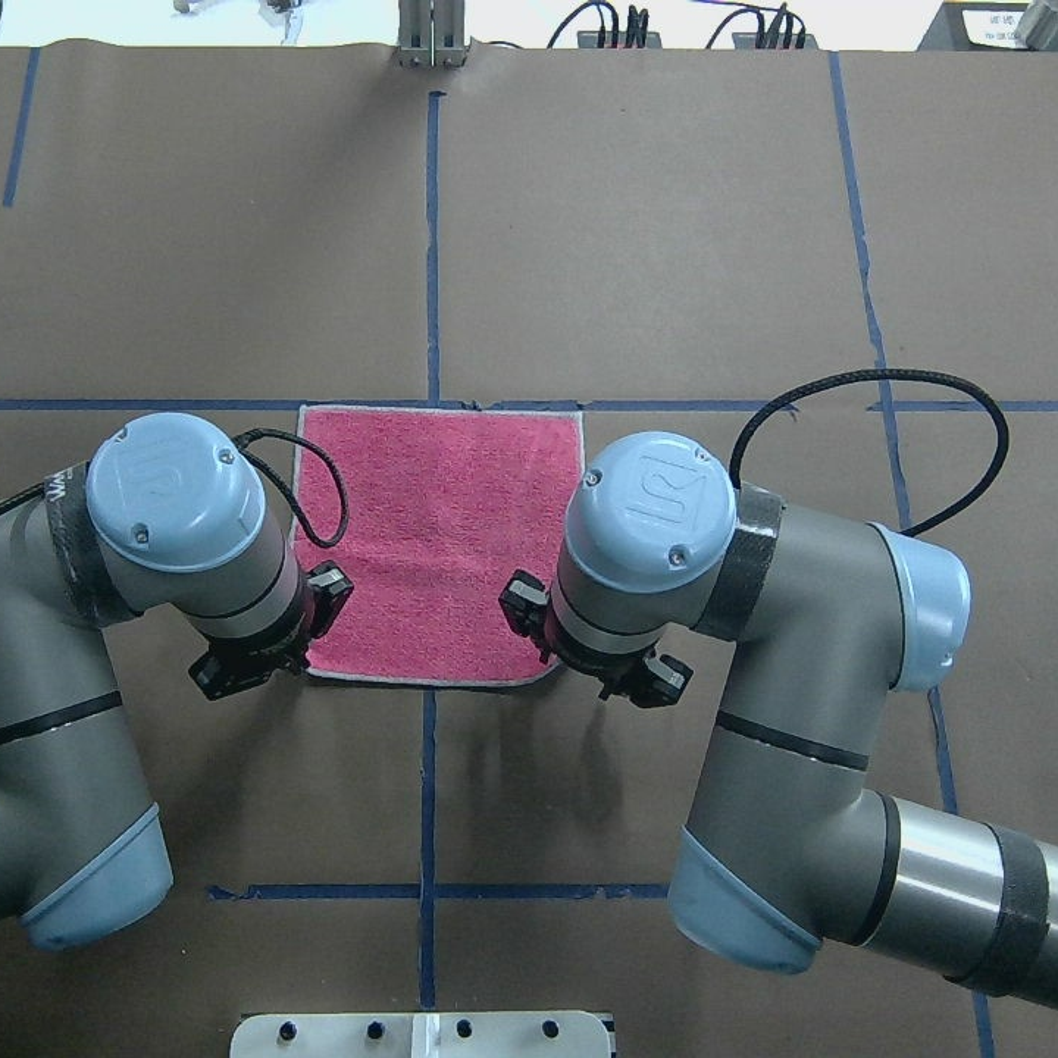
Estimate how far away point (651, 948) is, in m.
0.74
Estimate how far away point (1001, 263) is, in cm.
95.2
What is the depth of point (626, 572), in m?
0.49
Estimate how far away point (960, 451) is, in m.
0.89
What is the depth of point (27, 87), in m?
1.02
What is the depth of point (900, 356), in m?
0.93
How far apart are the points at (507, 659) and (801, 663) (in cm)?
34.9
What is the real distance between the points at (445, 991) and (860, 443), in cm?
56.2
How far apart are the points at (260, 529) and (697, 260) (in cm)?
58.7
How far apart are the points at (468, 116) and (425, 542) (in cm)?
45.0
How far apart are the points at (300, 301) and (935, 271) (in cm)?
58.4
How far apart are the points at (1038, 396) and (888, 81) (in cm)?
36.2
